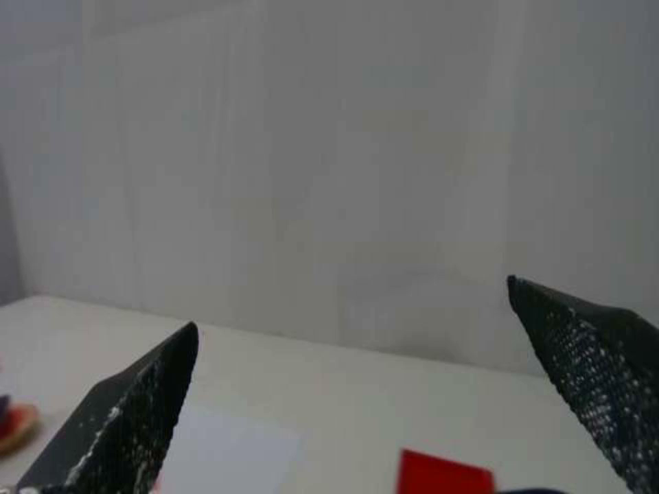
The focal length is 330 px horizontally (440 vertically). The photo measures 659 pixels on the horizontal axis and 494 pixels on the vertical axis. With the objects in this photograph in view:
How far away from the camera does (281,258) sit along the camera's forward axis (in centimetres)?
50.9

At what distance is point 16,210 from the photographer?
27.33 inches

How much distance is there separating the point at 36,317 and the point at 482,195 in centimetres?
75.6

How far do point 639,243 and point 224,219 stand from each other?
0.540 meters

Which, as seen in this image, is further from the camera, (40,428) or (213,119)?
(213,119)

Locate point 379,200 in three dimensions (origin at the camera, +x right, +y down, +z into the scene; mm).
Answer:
(66, -50, 449)

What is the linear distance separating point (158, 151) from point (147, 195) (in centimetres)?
6.5

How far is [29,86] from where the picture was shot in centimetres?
60.9

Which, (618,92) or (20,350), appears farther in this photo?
(20,350)

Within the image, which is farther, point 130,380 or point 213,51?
point 213,51

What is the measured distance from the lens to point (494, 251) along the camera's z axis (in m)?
0.419

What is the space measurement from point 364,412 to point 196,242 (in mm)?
345

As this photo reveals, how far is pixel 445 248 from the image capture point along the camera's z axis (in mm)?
436

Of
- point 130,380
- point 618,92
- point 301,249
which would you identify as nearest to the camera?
point 130,380

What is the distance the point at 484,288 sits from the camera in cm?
43.1

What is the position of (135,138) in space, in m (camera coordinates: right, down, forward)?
(-0.326, -0.139, 0.552)

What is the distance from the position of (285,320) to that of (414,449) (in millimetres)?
253

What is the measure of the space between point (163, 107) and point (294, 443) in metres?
0.431

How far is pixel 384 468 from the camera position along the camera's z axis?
31.8cm

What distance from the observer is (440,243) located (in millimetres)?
437

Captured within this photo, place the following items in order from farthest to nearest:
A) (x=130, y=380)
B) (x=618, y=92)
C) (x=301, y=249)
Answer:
1. (x=301, y=249)
2. (x=618, y=92)
3. (x=130, y=380)

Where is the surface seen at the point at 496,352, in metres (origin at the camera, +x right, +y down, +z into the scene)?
(0.221, 0.103, 0.441)

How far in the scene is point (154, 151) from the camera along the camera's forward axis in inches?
21.41
